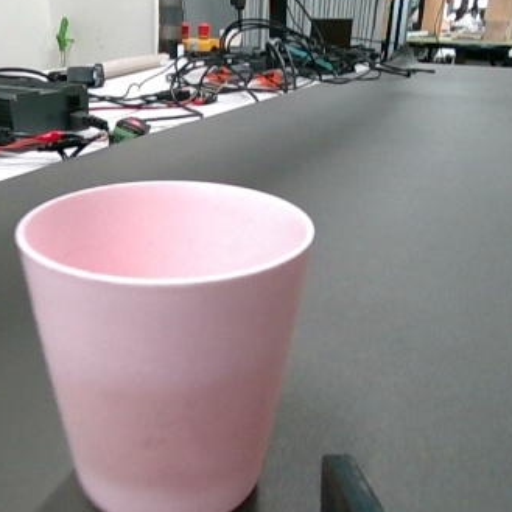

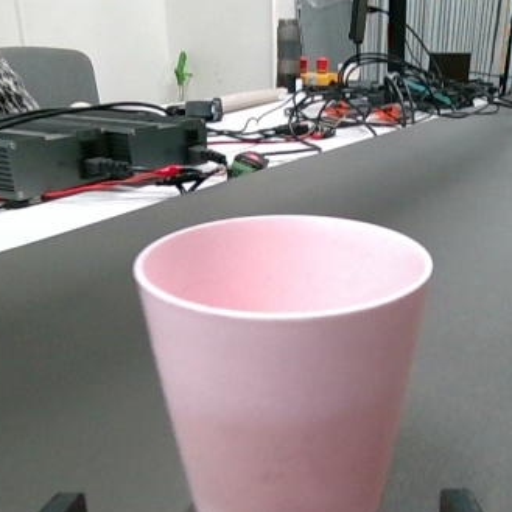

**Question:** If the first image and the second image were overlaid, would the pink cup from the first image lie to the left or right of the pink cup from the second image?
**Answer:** left

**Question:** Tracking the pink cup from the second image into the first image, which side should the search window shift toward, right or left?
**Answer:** left

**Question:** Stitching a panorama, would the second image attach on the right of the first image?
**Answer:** no

